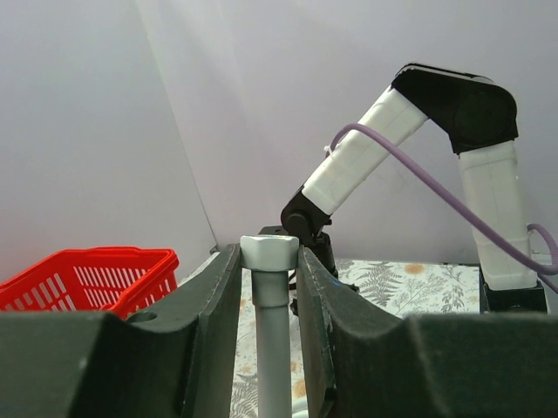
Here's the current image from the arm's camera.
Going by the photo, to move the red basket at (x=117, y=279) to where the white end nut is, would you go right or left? right
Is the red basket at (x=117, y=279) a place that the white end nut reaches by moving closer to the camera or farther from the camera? farther
